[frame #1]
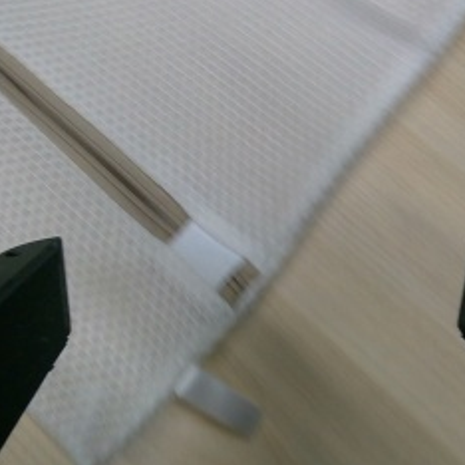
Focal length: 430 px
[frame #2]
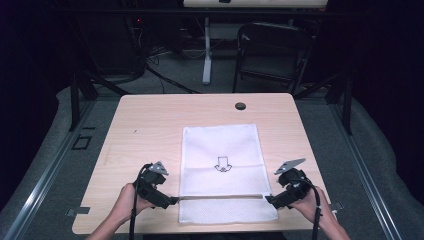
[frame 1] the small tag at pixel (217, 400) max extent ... 3 cm
